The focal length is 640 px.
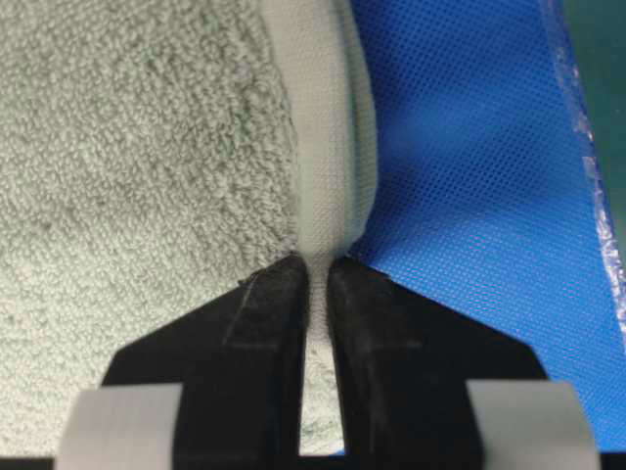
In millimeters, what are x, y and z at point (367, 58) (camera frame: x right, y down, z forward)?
(13, -40, 137)

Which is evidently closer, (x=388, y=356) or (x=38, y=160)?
(x=388, y=356)

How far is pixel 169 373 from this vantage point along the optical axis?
3.17 inches

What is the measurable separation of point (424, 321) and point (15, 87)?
0.336 feet

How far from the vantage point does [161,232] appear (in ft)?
0.488

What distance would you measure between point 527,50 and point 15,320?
13.8 centimetres

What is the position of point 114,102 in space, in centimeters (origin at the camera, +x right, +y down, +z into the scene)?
(-4.2, -3.1, 13.9)

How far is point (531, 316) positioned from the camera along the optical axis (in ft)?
0.526

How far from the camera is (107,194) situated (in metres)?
0.146

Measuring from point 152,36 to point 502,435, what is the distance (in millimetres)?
104

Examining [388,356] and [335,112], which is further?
[335,112]

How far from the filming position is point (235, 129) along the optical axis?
0.138 meters

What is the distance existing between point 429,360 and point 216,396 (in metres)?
0.029

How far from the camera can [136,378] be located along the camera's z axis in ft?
0.262

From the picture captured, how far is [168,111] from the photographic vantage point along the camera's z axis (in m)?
0.138

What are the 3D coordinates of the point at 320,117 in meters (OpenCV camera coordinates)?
(0.002, -0.026, 0.130)

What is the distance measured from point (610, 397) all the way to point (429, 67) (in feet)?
0.330

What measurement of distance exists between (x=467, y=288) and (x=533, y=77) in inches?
2.04

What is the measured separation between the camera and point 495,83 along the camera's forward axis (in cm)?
13.9

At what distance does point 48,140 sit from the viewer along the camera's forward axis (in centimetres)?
14.3
